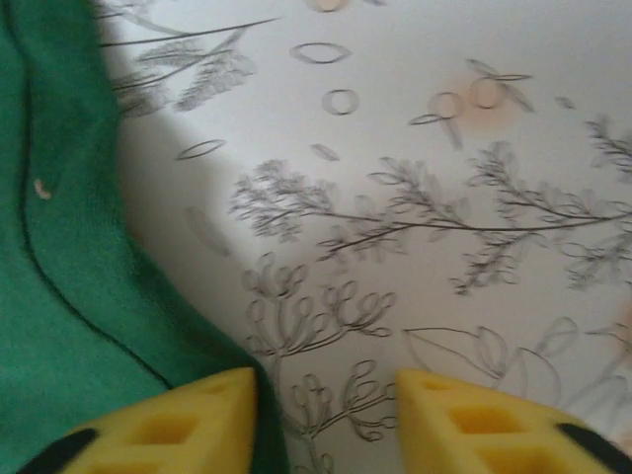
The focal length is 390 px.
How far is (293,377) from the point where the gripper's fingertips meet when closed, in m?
0.007

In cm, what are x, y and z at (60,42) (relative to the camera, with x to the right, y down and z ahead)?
(-5.7, -4.2, 8.3)

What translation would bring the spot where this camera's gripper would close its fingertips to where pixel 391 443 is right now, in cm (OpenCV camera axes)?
(1.7, 1.6, 0.2)

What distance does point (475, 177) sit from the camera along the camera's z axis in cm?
8.6

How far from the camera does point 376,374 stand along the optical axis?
0.093 metres

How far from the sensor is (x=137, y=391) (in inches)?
3.60

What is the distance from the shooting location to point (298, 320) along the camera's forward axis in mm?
92

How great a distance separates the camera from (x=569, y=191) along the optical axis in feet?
0.280

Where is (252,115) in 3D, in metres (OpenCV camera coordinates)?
(-0.015, -0.027, 0.086)

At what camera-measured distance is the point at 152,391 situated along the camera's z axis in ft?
0.299

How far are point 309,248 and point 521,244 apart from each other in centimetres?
4.8

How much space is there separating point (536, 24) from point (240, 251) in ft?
0.266

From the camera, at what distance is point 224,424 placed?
65 mm

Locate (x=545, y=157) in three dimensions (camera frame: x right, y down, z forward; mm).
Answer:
(50, -18, 84)

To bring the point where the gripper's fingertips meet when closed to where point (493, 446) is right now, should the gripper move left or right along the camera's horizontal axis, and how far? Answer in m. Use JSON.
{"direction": "right", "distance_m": 0.025}

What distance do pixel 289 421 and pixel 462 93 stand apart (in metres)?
0.087

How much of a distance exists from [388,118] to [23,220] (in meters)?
0.086

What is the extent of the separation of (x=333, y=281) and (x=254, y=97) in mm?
45

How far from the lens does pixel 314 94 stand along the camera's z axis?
0.277ft

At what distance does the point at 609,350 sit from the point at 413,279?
0.163 ft

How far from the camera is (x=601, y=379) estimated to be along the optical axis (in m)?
0.091
